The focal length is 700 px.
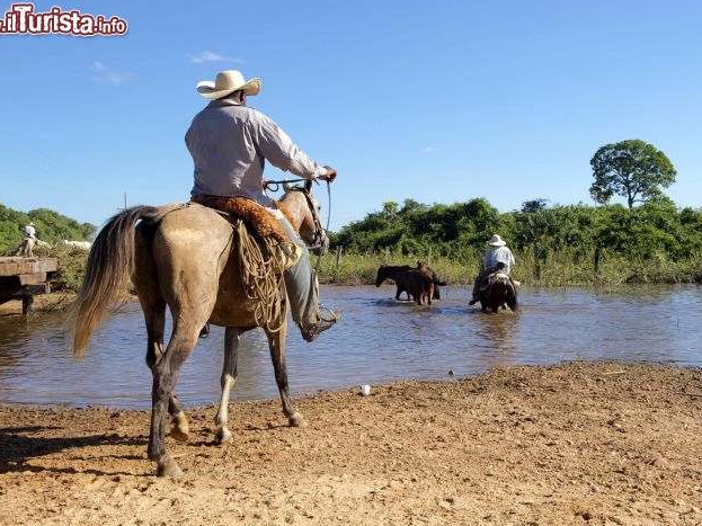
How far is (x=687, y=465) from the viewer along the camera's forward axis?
182 inches

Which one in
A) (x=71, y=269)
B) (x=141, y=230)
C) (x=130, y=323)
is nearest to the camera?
(x=141, y=230)

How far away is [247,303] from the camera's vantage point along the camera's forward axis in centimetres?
526

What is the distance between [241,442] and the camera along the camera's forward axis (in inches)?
212

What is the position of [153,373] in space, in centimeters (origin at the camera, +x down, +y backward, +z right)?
(72, -462, -129)

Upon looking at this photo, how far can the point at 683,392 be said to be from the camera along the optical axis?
689 cm

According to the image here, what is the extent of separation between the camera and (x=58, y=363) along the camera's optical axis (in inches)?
391

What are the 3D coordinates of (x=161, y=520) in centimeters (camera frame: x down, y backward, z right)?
(138, -376, -101)

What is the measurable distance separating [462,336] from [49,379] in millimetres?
6973

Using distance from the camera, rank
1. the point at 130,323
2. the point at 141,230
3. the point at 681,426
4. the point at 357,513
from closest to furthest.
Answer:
the point at 357,513 → the point at 141,230 → the point at 681,426 → the point at 130,323

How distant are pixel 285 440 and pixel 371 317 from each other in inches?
429

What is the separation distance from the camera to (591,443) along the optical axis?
5.18 metres

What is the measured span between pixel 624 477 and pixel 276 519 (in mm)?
2249

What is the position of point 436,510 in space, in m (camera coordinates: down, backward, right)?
(1.37, -3.86, 0.47)

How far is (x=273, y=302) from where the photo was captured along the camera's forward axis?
5.41 meters

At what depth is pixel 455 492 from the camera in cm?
415

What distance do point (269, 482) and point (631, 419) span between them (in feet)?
10.5

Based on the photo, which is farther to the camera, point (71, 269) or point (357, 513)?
point (71, 269)

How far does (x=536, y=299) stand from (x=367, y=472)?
16.9 m

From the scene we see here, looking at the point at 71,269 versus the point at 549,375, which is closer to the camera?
the point at 549,375

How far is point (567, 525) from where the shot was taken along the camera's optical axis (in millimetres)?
3649

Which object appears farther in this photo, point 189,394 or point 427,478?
point 189,394

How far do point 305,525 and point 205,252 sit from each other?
191 cm
